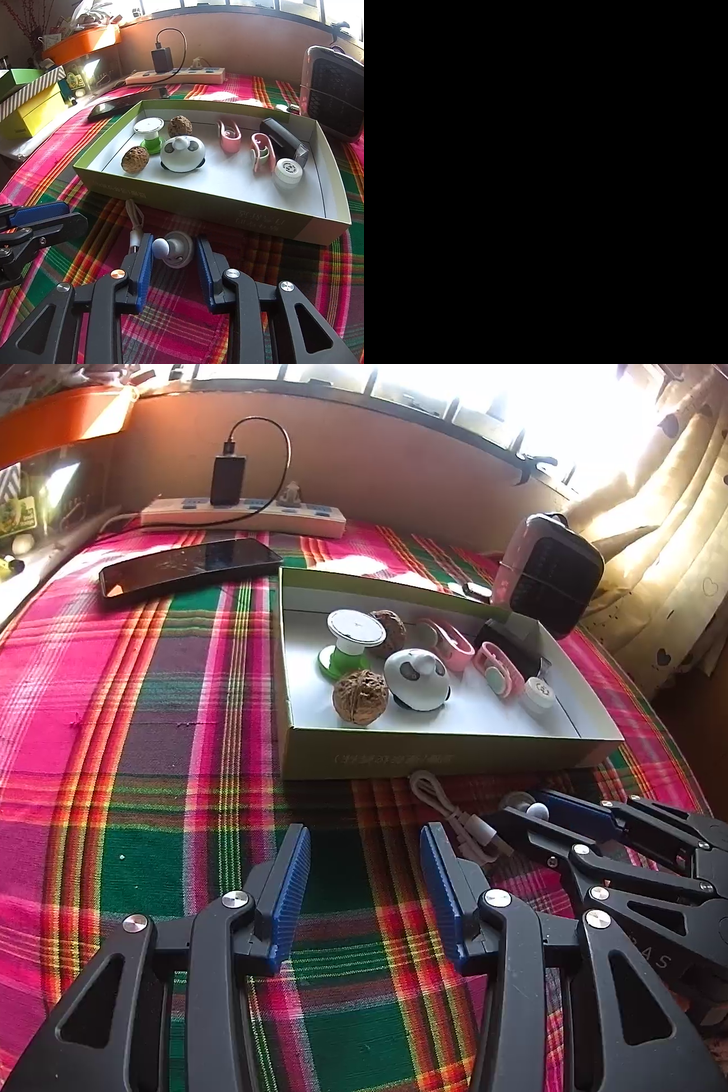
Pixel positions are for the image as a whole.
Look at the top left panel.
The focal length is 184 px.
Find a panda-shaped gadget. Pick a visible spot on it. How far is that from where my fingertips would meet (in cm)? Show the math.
Where the fingertips would meet: at (173, 243), depth ≈ 12.9 cm
Panda-shaped gadget: at (182, 156), depth ≈ 17.3 cm
Ahead = object depth - fingertip depth = 17.3 - 12.9 = 4.4 cm
Right of the fingertips ≈ 0.9 cm
Down from the fingertips ≈ -7.2 cm
Straight-line distance = √(ahead² + right² + down²) = √(4.4² + 0.9² + (-7.2)²) = 8.5 cm
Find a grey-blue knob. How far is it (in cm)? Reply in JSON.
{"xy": [179, 254], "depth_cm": 10.5}
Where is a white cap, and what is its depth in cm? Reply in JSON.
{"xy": [287, 173], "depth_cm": 13.6}
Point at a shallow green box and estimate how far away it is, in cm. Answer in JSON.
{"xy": [204, 198], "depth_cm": 11.9}
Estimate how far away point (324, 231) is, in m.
0.095
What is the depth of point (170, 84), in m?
0.381
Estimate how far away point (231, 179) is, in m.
0.167
